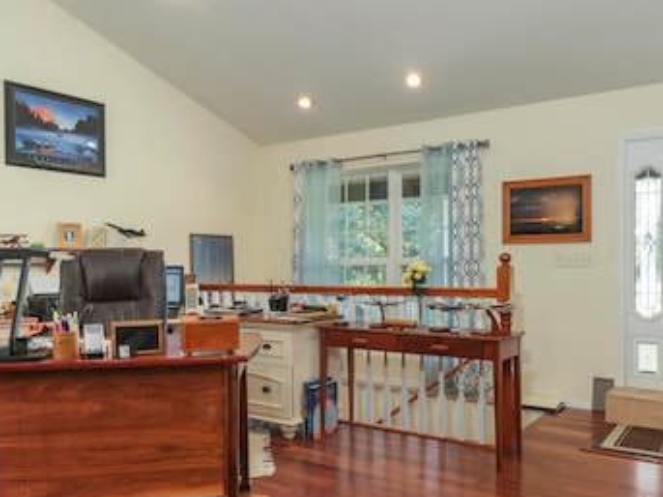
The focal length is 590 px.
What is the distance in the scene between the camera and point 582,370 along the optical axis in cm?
442

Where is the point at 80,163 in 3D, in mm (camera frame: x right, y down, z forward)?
(-1949, -653, 4926)

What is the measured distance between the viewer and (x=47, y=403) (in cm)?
240

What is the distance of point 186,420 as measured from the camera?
2.45 m

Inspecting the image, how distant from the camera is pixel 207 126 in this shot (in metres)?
5.93

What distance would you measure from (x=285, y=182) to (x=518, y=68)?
2715mm

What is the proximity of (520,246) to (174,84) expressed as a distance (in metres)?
3.39

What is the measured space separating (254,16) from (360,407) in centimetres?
294

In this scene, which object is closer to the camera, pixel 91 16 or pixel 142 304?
pixel 142 304

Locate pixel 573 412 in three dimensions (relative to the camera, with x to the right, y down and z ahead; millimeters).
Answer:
(1842, 1250, 4283)

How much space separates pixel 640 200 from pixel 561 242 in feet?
2.14

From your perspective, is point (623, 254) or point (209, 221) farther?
point (209, 221)

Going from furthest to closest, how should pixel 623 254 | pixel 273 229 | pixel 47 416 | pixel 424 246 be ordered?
pixel 273 229 > pixel 424 246 > pixel 623 254 > pixel 47 416

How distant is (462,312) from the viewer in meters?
3.78

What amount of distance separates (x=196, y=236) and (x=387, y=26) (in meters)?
2.68

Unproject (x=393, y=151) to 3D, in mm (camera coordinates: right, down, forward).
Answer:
(585, -877, 5481)

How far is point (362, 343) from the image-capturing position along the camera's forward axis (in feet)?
12.5

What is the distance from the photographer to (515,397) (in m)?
3.41

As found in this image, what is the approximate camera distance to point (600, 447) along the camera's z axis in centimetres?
346

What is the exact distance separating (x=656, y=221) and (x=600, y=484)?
2.18m

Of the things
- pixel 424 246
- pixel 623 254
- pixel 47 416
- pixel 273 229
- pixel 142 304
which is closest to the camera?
pixel 47 416

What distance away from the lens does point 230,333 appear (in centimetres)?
249

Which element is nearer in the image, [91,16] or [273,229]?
[91,16]
